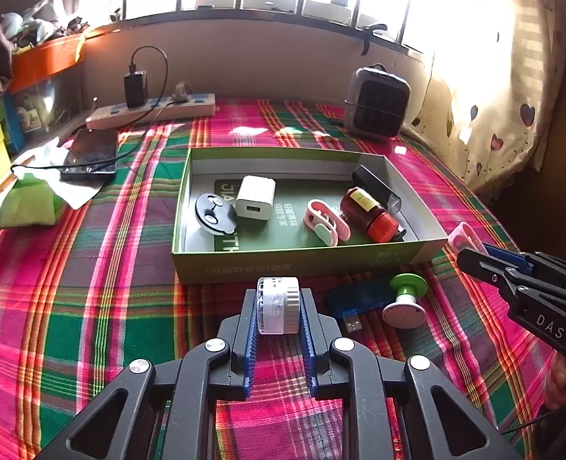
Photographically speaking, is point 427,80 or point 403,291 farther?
point 427,80

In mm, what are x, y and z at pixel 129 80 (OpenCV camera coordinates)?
(-271, -267, 322)

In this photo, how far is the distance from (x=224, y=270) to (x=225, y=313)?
0.099 ft

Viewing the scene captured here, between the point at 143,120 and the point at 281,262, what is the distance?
1.256 ft

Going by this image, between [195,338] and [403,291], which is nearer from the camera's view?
[195,338]

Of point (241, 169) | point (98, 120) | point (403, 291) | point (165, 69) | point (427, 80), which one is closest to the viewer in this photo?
point (403, 291)

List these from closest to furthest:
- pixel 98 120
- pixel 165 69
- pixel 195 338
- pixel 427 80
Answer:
pixel 195 338
pixel 98 120
pixel 165 69
pixel 427 80

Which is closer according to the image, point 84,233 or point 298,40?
point 84,233

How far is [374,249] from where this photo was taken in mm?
182

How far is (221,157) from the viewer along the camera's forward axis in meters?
0.257

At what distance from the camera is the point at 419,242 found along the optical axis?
0.192 meters

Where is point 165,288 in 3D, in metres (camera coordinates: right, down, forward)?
(-0.086, 0.043, 0.166)

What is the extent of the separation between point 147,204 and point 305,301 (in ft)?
0.638

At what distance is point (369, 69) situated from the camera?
0.357 meters

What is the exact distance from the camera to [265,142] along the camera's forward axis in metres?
0.346

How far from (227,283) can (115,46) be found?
61.7 centimetres

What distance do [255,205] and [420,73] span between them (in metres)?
0.663

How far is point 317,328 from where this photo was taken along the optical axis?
87 millimetres

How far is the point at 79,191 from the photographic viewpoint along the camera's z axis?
200mm

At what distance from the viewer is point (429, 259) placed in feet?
0.733

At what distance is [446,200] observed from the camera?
326mm

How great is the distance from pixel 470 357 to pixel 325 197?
0.222 metres

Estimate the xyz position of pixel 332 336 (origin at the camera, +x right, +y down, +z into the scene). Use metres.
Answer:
(0.018, 0.038, 0.083)
